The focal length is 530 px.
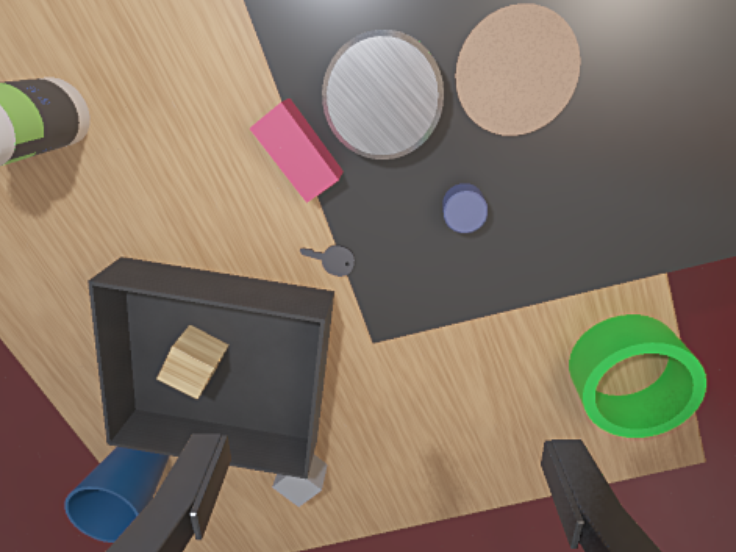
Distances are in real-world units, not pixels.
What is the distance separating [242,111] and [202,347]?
0.691 feet

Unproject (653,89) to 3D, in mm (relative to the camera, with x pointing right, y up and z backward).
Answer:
(204, 133, -386)

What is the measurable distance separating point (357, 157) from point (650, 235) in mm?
244

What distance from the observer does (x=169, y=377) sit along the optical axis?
18.70 inches

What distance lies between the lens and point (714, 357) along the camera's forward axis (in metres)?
1.264

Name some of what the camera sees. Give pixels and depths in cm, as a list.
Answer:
- can (383, 94): 37.0 cm
- key (333, 258): 45.7 cm
- block (297, 150): 39.7 cm
- cylinder (464, 208): 40.6 cm
- coaster (518, 69): 38.5 cm
- bin (242, 382): 52.0 cm

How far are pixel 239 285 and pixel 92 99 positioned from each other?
0.186 meters

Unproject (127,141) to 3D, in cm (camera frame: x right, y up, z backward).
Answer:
(-19.7, 11.0, -43.6)

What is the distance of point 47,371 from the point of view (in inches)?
21.28

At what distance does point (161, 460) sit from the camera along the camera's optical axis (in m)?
0.549

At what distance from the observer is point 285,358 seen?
0.504m

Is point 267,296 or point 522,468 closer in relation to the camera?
point 267,296

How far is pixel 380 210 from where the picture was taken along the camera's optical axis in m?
0.439

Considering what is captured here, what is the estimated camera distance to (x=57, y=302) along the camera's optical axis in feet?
1.658

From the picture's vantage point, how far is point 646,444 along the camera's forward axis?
0.511 m

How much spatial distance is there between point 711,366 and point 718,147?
3.584ft
